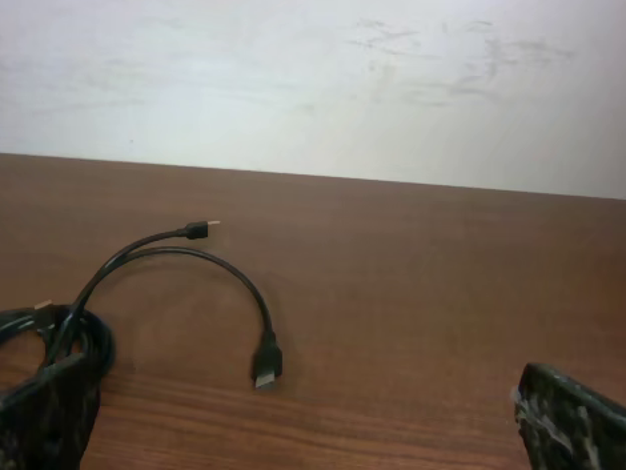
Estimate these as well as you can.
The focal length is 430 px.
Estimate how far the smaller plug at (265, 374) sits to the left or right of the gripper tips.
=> Left by 3.2cm.
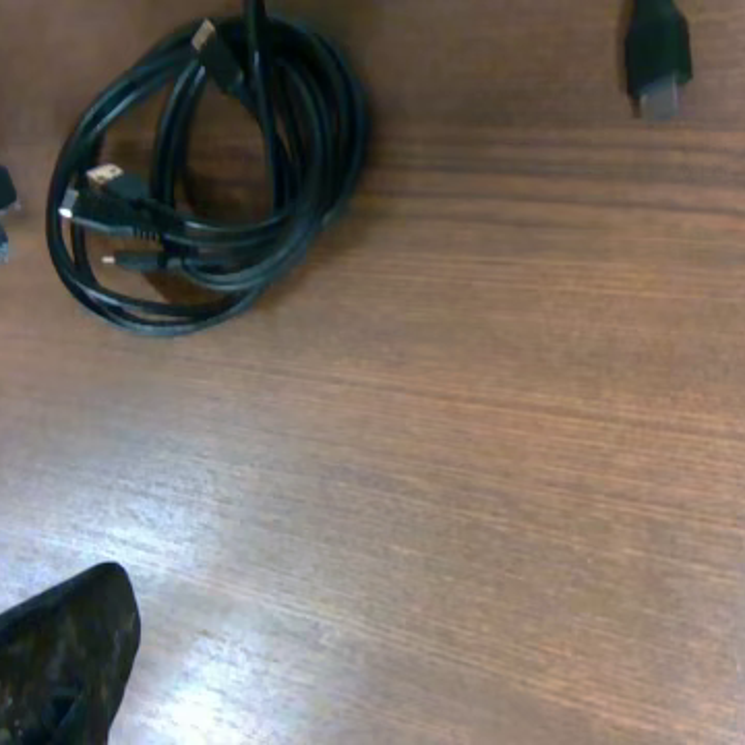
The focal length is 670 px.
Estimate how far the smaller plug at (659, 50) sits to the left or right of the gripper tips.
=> Right by 6.3cm.
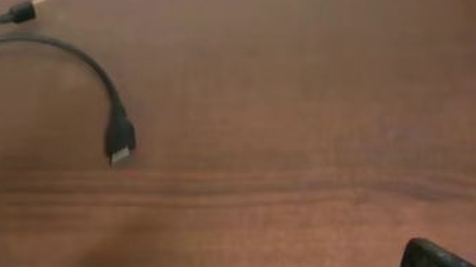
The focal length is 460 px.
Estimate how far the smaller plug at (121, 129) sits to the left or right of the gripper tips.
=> Left by 4.5cm.
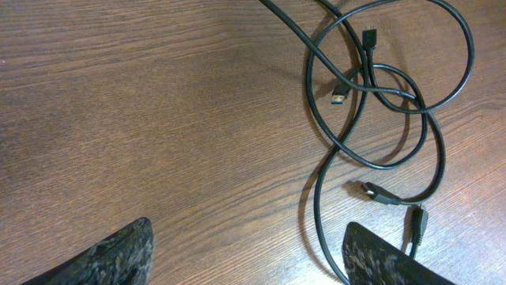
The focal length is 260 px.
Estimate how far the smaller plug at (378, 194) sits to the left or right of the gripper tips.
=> Right by 13.1cm.
